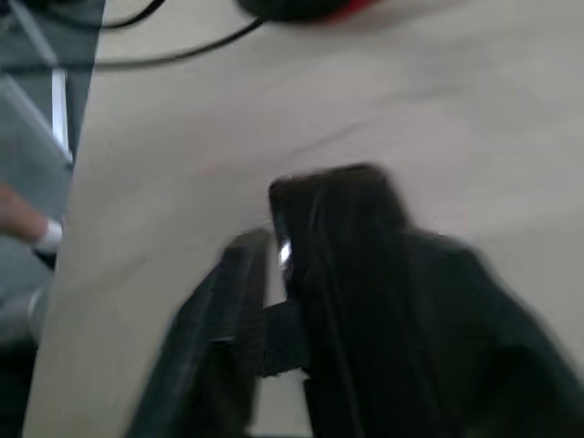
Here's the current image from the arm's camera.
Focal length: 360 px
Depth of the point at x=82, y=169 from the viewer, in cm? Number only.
31.4
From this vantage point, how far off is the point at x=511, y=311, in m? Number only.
0.066
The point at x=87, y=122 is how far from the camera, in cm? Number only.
34.6
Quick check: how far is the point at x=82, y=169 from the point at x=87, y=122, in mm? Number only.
60
